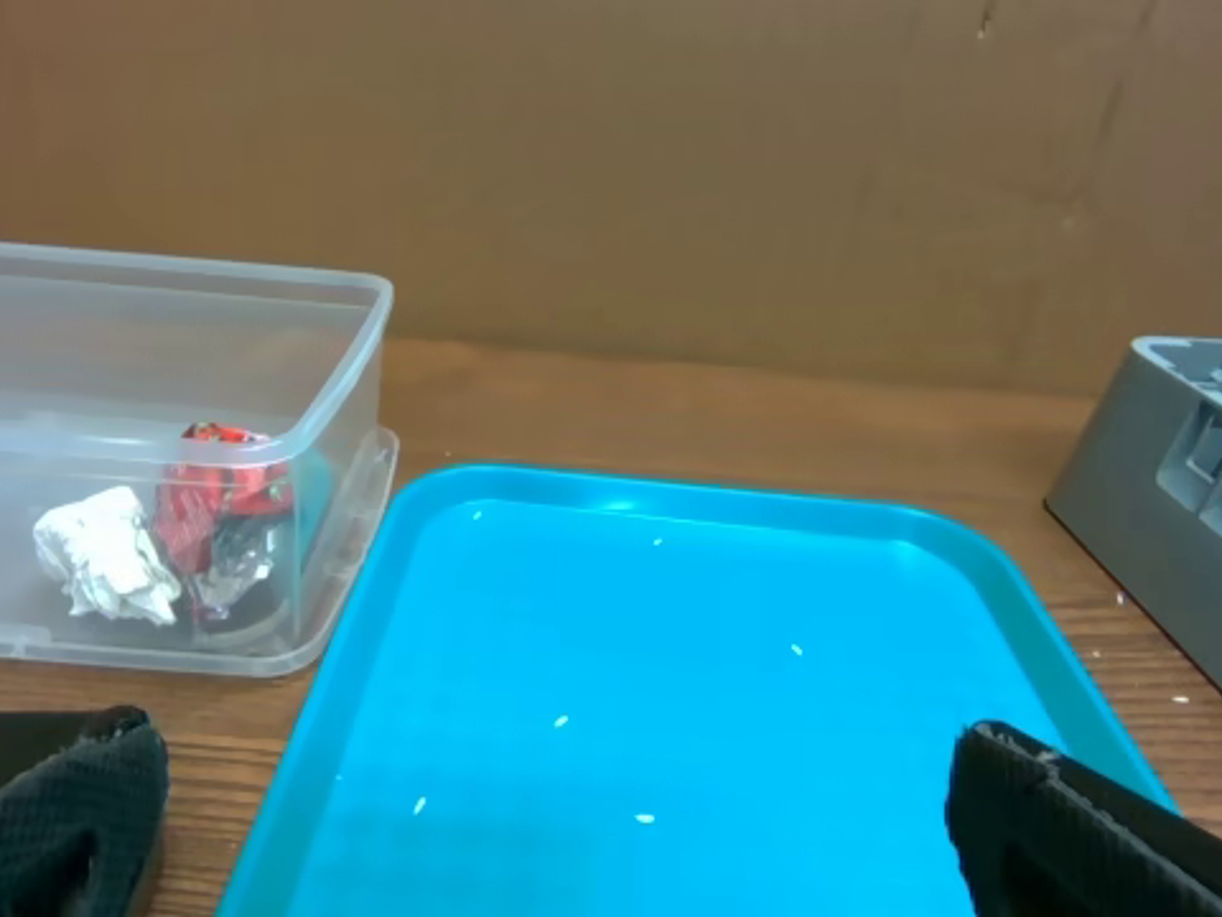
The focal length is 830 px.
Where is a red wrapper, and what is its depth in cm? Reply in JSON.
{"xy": [222, 485], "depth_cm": 26.4}
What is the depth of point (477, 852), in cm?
25.9
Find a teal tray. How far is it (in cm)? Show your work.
Pixel: (711, 666)
Opposite edges: (311, 691), (1101, 691)
Apparent size = 1101 - 311 = 790 px
True size ≈ 30.5 cm
Distance = focal length * true size / apparent size = 830 * 30.5 / 790 = 32.0 cm
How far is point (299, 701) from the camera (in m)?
0.310
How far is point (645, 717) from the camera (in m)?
0.313
